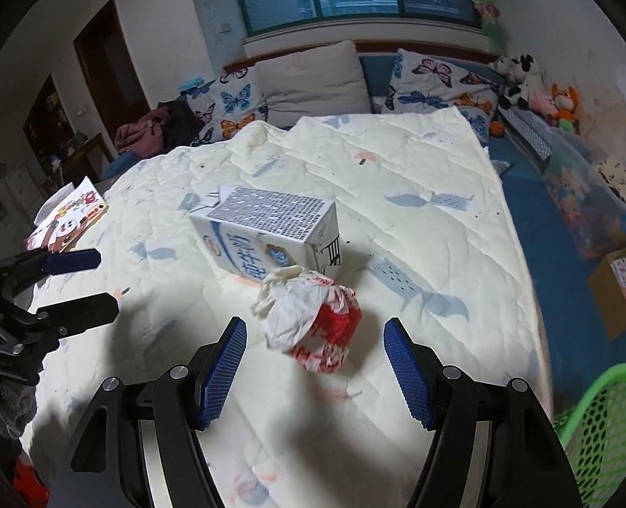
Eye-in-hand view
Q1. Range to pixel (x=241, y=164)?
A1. approximately 35.3 centimeters

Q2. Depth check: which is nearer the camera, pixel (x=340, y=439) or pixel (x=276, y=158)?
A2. pixel (x=340, y=439)

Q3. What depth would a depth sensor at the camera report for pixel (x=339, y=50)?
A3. approximately 100.3 centimeters

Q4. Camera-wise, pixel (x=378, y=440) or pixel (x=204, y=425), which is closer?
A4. pixel (x=204, y=425)

